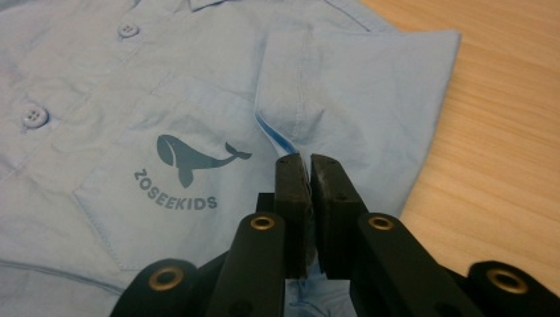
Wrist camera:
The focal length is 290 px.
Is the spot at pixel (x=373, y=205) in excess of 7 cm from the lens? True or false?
true

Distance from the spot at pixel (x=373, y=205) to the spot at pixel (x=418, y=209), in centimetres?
3.4 cm

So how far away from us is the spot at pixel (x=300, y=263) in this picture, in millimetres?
76 mm

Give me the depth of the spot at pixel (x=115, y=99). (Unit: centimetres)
15.9 cm

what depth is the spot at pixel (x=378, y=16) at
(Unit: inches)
7.9 in

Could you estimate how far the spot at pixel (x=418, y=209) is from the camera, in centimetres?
13.5 cm

